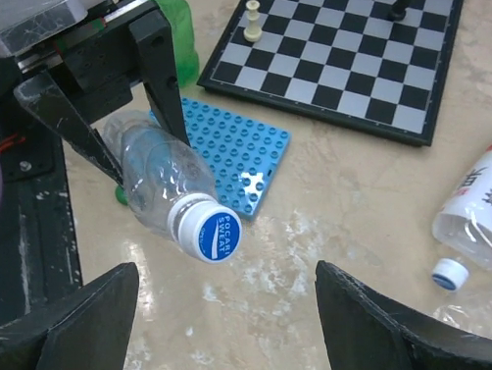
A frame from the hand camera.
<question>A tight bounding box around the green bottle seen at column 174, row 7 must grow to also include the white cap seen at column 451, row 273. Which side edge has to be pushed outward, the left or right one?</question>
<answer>right</answer>
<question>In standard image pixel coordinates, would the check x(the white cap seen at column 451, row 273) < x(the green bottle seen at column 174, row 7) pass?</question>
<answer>no</answer>
